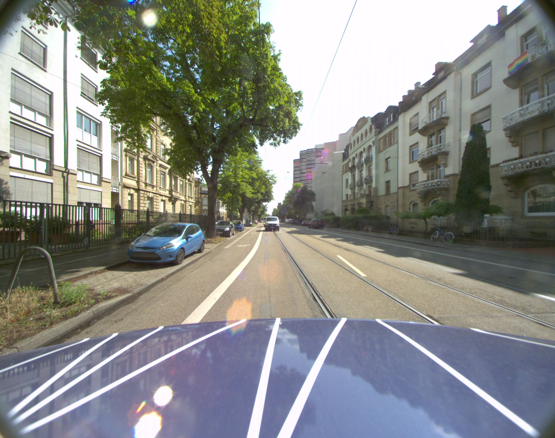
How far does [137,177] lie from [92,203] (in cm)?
628

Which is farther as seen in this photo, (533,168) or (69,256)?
(533,168)

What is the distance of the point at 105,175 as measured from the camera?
55.0ft

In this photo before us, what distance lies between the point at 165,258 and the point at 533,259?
47.9 ft

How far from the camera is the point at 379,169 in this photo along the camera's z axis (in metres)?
31.3

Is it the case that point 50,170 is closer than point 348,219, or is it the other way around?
point 50,170

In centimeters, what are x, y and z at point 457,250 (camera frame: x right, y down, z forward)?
(1002, 162, 1091)

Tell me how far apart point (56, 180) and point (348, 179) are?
1738 inches

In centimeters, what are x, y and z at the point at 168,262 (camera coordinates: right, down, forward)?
(-364, 137, 646)

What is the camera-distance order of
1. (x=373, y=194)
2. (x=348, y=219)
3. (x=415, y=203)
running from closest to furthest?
(x=415, y=203) < (x=348, y=219) < (x=373, y=194)

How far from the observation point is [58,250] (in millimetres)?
9061

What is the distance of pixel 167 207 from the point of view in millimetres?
27330

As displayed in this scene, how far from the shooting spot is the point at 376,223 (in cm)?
2613

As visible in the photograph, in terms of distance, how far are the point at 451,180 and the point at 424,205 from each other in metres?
3.61

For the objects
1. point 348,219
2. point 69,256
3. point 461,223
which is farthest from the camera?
point 348,219

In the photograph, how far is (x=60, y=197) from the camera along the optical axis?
43.1ft

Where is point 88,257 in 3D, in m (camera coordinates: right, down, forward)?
(-7.70, 1.46, 7.90)

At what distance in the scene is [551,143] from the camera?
12226mm

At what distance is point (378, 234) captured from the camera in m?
19.4

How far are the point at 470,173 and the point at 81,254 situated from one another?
69.4ft

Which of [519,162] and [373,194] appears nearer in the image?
[519,162]

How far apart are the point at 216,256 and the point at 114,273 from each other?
3.88 metres

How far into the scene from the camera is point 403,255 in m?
9.03
